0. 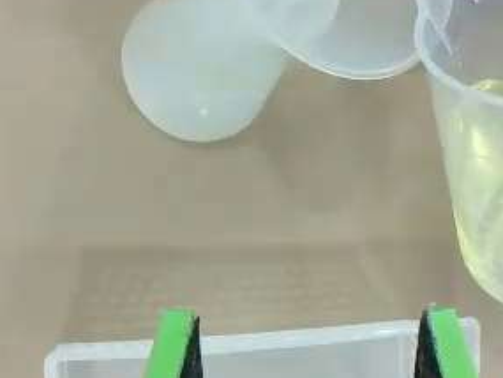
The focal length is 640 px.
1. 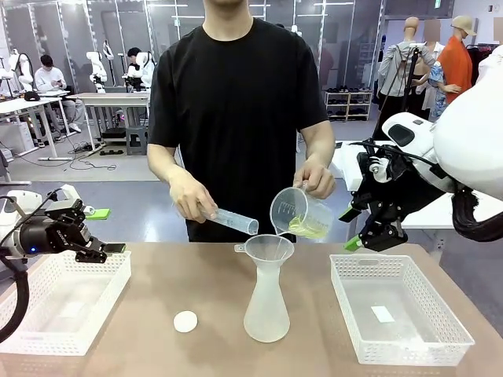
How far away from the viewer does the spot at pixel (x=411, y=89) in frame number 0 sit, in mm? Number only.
495
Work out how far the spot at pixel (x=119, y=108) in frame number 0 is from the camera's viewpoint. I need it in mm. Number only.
414
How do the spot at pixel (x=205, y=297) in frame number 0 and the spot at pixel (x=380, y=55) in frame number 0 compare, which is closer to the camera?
spot at pixel (x=380, y=55) in frame number 0
